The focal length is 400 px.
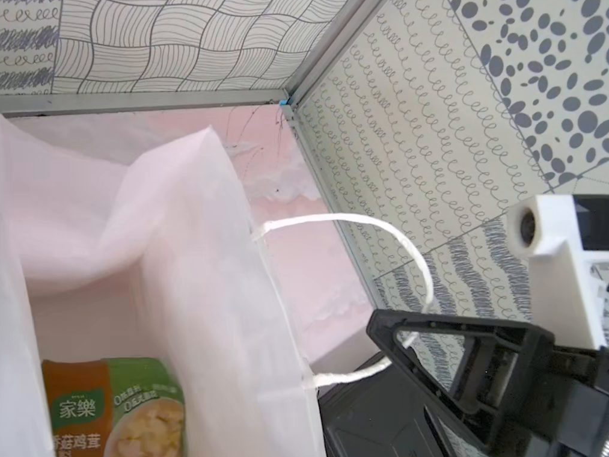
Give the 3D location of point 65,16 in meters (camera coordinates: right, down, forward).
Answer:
(-0.238, -0.196, 0.402)

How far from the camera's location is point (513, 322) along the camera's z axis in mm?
215

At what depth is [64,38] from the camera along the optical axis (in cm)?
42.3

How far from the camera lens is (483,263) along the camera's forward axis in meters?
0.568

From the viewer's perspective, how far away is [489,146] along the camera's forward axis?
53.7 cm

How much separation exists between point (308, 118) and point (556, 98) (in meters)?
0.391

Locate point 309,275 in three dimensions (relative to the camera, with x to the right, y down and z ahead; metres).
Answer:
(0.005, 0.064, 0.573)

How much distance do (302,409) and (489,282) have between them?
1.465ft

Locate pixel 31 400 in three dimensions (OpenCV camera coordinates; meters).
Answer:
(-0.099, 0.058, 0.135)

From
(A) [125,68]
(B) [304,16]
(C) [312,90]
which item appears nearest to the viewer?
(A) [125,68]

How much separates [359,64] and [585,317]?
0.527 m

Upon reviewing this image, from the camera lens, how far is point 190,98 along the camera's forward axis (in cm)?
59.1

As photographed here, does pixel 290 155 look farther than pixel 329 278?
Yes

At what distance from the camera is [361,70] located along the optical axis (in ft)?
2.156

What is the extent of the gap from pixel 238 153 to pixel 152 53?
0.160m

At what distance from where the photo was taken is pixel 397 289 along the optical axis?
68.2 cm

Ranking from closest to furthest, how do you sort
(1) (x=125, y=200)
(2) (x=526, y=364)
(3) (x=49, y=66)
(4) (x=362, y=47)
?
(2) (x=526, y=364) → (1) (x=125, y=200) → (3) (x=49, y=66) → (4) (x=362, y=47)

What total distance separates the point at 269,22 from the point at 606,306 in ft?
1.721

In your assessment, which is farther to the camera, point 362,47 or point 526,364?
point 362,47

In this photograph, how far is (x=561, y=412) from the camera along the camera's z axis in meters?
0.184

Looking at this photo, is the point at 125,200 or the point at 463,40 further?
the point at 463,40

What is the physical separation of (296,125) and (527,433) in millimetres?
601

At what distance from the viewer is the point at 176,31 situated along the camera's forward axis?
0.493 m
